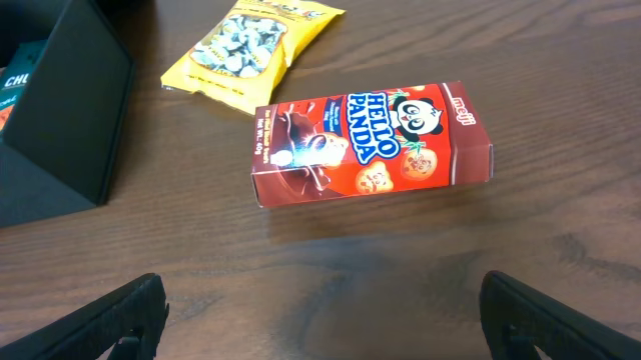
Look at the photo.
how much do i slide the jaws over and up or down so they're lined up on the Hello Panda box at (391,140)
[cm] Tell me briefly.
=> 4.3 centimetres to the right and 1.2 centimetres up, roughly.
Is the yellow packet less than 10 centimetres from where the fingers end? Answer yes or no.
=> No
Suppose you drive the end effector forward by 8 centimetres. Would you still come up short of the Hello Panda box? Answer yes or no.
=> Yes
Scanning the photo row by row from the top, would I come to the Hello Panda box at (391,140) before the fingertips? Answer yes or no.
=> Yes.
